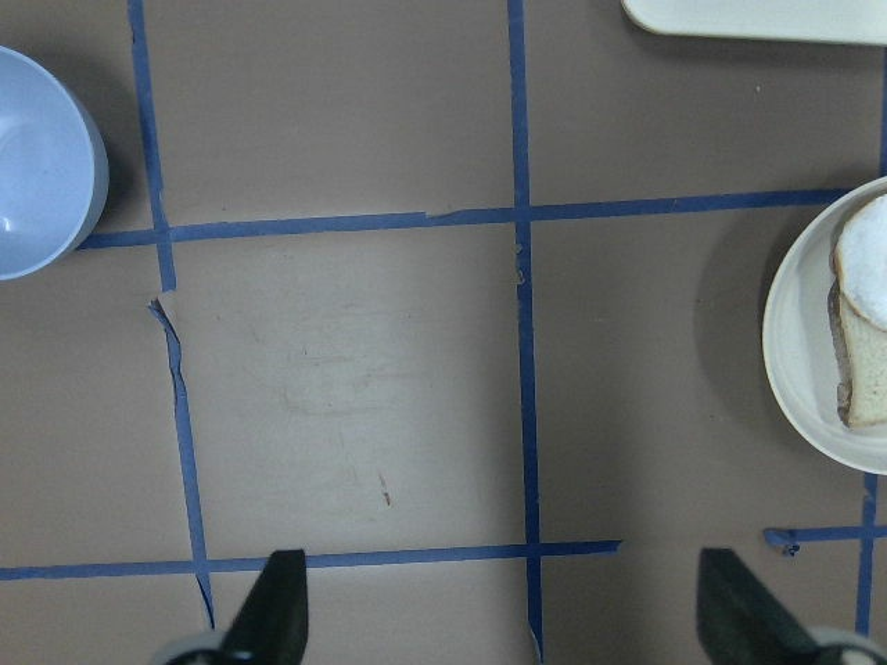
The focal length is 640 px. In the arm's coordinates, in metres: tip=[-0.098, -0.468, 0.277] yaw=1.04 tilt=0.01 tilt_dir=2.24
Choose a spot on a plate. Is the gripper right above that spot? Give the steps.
Plate: pixel (798, 352)
Where the gripper would land: (467, 374)
Offset right in the image ≈ 0.223 m
Offset up in the image ≈ 0.011 m
Image right, in the arm's axes = (cos(yaw), sin(yaw)) = (cos(1.04), sin(1.04)) = (0.506, 0.862)
Image up, in the arm's axes = (-sin(yaw), cos(yaw)) = (-0.862, 0.506)
Move = offset right × image right + offset up × image up = 0.223 × (0.506, 0.862) + 0.011 × (-0.862, 0.506) = (0.103, 0.198) m
Target = tip + move = (-0.098, -0.468) + (0.103, 0.198) = (0.005, -0.270) m
Distance to move = √(0.103² + 0.198²) = 0.223 m
Lined up (within 0.02 m)? 0.223 ≥ 0.02, so no
